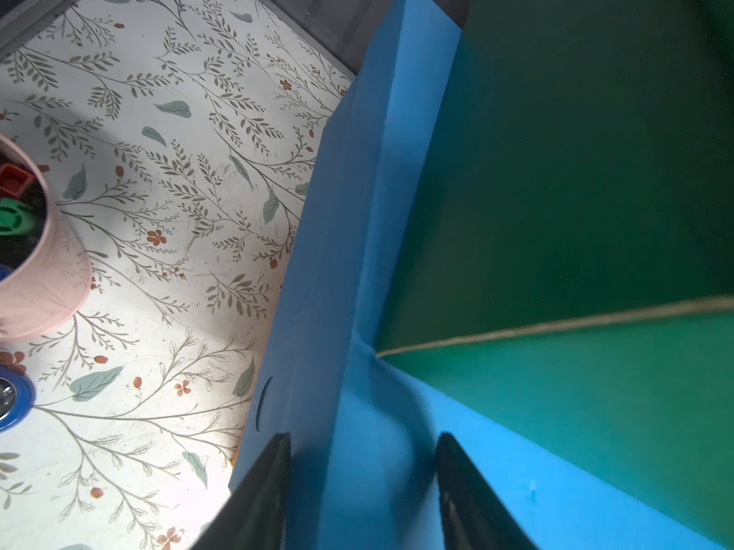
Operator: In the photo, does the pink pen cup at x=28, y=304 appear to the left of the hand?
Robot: Yes
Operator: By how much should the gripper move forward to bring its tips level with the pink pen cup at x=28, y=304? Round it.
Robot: 8cm
